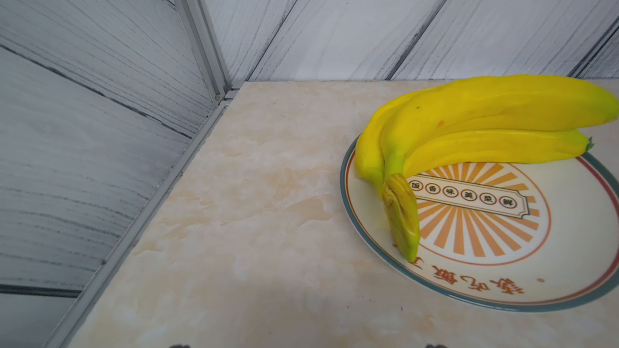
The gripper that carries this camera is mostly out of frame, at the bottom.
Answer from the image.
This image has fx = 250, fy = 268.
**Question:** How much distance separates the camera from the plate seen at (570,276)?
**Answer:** In camera coordinates, the plate seen at (570,276) has a depth of 15.4 centimetres.

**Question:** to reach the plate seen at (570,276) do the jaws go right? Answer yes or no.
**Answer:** Yes.

